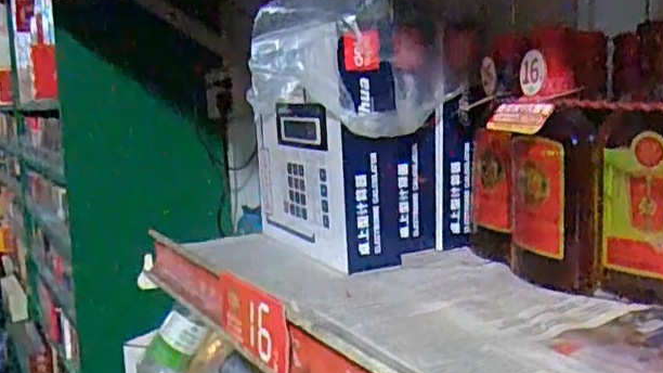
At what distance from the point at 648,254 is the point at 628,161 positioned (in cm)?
5.4

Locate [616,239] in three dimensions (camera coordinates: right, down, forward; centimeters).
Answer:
(16.7, 3.1, 39.3)

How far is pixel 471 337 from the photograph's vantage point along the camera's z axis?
0.344m

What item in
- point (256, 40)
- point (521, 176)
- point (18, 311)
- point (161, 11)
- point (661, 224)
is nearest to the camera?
point (661, 224)

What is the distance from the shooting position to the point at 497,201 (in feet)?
1.585

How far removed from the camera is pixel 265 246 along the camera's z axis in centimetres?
59.0

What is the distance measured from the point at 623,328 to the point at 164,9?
85.0cm

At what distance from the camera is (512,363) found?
12.23 inches

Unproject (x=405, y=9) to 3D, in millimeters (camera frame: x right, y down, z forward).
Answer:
(52, -125, 474)

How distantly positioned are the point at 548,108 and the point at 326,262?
0.645ft

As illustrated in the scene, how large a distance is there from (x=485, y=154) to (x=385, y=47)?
0.111 metres

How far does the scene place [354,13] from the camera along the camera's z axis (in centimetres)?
47.0

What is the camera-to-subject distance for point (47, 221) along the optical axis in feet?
5.901

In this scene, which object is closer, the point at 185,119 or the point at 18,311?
the point at 185,119

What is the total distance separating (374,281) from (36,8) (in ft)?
4.114

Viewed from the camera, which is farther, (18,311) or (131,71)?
(18,311)

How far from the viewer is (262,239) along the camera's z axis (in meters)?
0.604

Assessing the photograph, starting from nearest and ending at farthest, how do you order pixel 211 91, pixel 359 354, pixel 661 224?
pixel 359 354, pixel 661 224, pixel 211 91

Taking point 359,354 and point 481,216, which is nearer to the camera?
point 359,354

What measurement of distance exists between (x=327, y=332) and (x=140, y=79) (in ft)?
3.274

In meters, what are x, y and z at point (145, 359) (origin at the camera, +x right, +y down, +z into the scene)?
(-0.292, 0.272, 1.098)

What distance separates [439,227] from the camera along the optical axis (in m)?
0.523

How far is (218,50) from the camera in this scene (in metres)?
1.066
